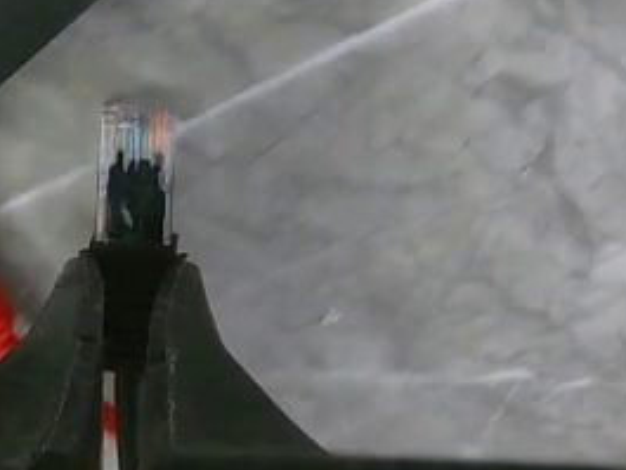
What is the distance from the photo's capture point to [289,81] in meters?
0.148

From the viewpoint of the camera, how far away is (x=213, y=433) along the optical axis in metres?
0.081

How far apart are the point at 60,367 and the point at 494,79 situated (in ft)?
0.307

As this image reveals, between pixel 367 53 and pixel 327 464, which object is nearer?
pixel 327 464

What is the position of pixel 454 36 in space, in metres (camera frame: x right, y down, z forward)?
(0.022, -0.032, 0.153)

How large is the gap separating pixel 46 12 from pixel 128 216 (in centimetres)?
3.8

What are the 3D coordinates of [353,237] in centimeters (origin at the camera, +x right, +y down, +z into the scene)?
(0.7, 0.0, 16.8)

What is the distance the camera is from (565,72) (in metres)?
0.162

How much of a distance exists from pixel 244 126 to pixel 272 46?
0.014m

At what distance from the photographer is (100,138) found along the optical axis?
0.140 metres

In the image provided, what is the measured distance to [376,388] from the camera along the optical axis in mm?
188

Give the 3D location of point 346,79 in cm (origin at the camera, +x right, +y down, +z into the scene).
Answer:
(0.5, -2.5, 15.1)

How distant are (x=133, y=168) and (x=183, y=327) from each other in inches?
1.42

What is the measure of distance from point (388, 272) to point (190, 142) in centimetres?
4.7

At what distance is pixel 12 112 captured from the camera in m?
0.137

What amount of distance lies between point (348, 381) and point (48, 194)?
71 mm

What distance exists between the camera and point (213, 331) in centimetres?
11.0

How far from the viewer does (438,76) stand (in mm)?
156

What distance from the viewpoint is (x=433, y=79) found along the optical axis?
0.511 feet
